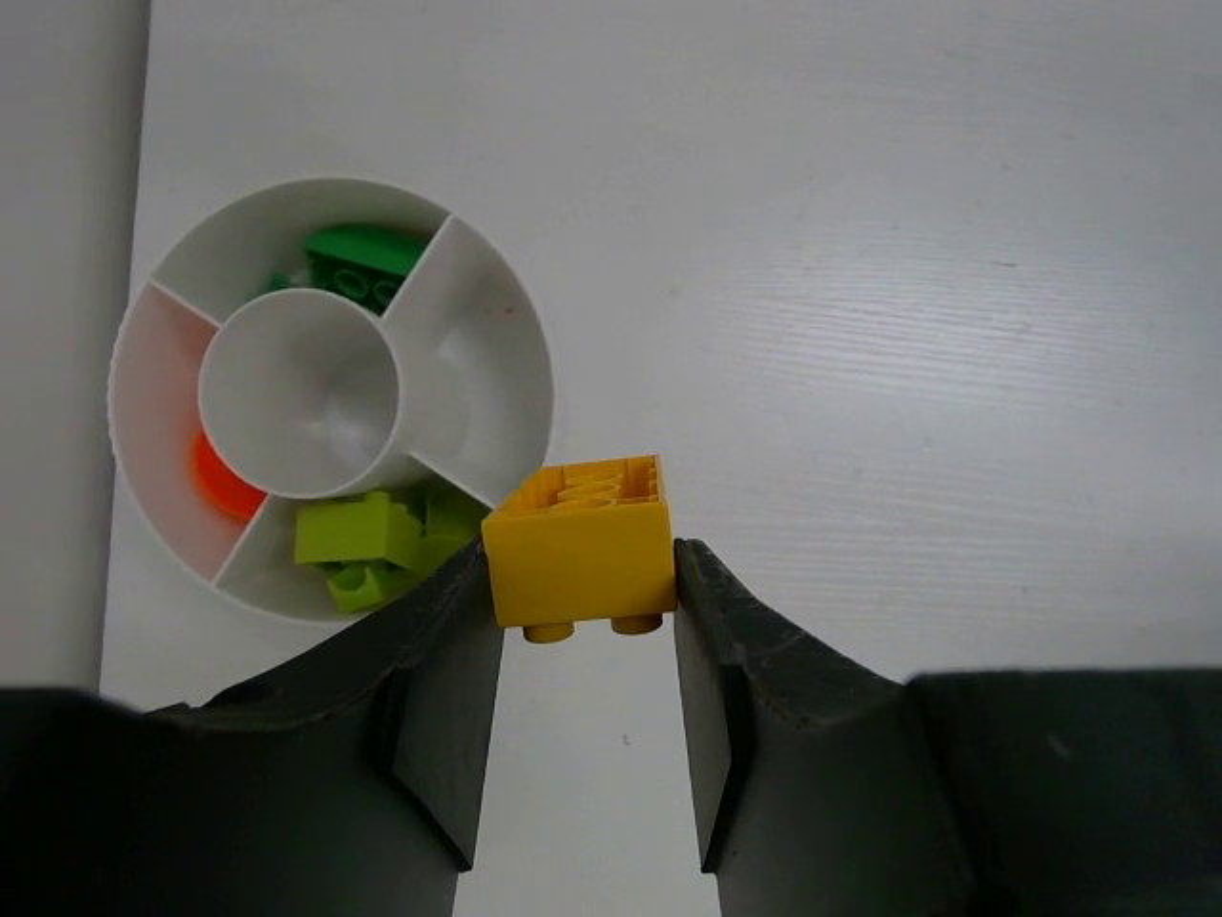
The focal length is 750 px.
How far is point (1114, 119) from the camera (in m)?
0.334
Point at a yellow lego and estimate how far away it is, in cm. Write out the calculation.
Pixel: (579, 549)
Opposite edges: (490, 562), (670, 541)
Apparent size = √((670 − 490)² + (562 − 541)²) = 181 px
Physical size ≈ 3.0 cm
Distance from the camera = focal length × physical size ÷ apparent size = 750 × 3.0 ÷ 181 = 12.4 cm
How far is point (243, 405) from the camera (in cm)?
24.0
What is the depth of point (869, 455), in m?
0.336
